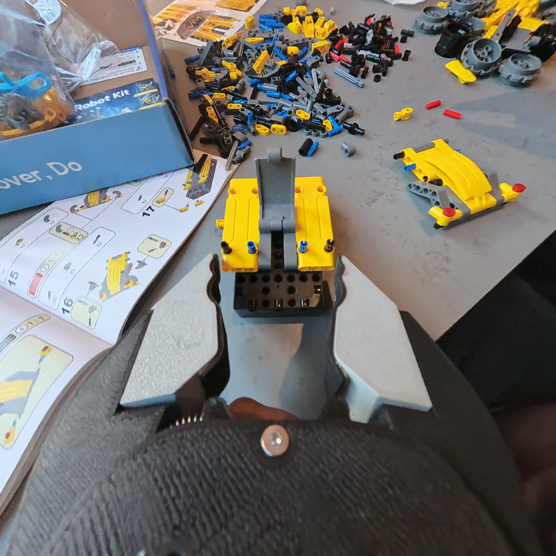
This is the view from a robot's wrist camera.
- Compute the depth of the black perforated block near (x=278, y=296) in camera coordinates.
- Around 5.8 in.
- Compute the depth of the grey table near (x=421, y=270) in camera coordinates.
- Around 6.9 in.
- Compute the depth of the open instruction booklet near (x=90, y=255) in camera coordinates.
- Around 6.9 in.
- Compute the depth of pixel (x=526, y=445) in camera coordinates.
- Around 6.5 in.
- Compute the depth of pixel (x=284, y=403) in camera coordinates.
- Around 5.7 in.
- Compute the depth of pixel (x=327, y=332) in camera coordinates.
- Around 6.3 in.
